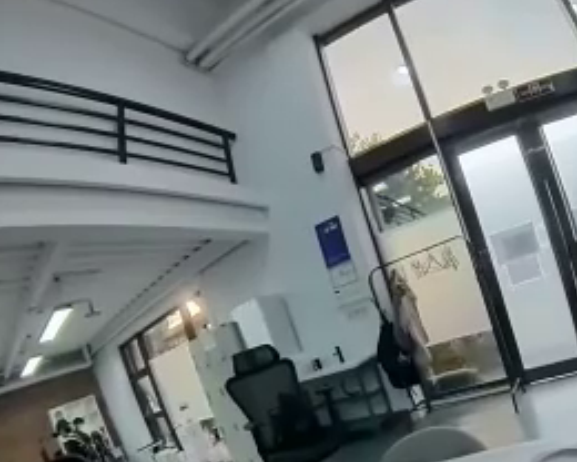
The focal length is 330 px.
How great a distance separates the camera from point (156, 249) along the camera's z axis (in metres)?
4.142

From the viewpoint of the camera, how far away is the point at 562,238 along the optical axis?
2163 mm

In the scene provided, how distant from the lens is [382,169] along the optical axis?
3.337m

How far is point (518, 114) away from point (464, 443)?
289.4 cm

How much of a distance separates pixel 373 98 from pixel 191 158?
1893 millimetres

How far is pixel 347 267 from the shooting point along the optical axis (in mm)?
3199

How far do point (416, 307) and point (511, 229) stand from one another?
1127mm

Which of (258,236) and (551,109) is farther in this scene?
(258,236)

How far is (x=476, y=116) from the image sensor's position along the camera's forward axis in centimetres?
272.1

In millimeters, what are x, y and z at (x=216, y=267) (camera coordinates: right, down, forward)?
(-872, 417, 4403)

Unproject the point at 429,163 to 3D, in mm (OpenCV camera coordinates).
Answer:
(1232, -680, 3029)

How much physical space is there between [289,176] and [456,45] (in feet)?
6.776

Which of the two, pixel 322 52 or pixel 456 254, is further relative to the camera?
pixel 322 52

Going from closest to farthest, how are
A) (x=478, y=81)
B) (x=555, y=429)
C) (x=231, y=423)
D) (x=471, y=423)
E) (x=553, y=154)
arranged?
(x=555, y=429)
(x=471, y=423)
(x=553, y=154)
(x=478, y=81)
(x=231, y=423)

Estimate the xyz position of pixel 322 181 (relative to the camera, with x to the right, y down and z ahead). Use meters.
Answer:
(0.317, -0.486, 3.468)

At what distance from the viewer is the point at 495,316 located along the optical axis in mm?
2450

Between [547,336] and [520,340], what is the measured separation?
0.247 m

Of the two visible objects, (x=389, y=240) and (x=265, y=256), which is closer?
(x=389, y=240)

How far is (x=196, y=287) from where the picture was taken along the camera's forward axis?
4715 mm

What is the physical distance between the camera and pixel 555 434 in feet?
4.237

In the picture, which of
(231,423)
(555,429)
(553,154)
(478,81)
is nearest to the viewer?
(555,429)

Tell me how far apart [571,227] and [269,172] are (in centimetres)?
303.6

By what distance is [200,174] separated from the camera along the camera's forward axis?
12.456 feet
